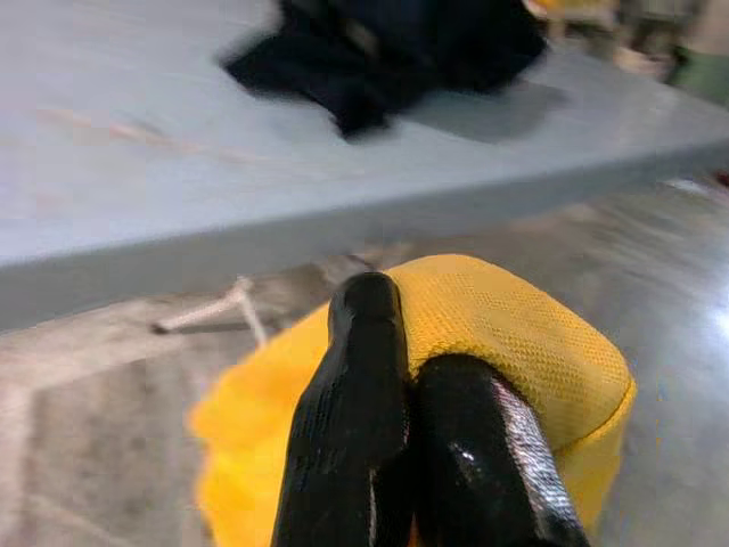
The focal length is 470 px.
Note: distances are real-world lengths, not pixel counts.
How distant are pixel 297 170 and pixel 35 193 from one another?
5.67 inches

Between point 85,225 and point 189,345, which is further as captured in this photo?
point 189,345

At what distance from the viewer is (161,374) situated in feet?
3.365

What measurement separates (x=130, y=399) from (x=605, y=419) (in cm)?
106.6

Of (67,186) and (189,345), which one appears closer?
(67,186)

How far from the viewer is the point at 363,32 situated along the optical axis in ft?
1.076

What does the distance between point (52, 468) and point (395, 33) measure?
974 mm

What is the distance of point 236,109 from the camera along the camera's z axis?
13.96 inches

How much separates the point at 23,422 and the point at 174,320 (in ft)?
1.129

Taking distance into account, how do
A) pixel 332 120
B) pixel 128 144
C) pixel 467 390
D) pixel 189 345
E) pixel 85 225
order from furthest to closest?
pixel 189 345 → pixel 332 120 → pixel 128 144 → pixel 85 225 → pixel 467 390

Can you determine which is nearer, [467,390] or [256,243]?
[467,390]

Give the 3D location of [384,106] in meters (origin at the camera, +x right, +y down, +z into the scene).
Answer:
(0.012, -0.129, 0.356)

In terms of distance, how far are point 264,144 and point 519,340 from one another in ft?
0.913

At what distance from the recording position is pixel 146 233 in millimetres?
231

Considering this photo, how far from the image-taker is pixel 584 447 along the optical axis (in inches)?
3.47

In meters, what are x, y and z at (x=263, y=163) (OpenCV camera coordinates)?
(-0.068, -0.072, 0.299)

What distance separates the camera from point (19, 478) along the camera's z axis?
33.31 inches

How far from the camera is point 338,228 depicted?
11.00 inches

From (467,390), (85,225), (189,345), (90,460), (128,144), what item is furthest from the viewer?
(189,345)

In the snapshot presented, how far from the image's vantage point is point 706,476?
1.004m

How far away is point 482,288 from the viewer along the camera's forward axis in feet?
0.297

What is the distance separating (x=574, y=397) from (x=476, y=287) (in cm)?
2.6

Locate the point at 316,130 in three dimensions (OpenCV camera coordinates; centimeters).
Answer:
(-3.9, -10.7, 34.5)
